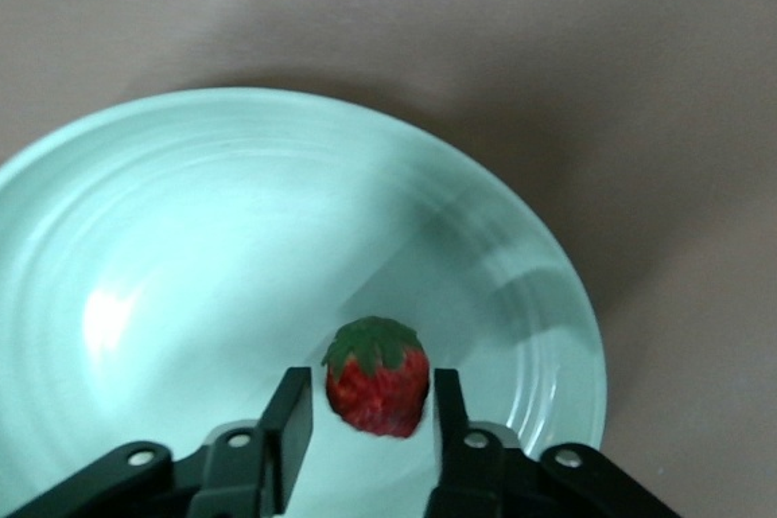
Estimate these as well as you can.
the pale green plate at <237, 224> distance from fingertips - 6.9cm
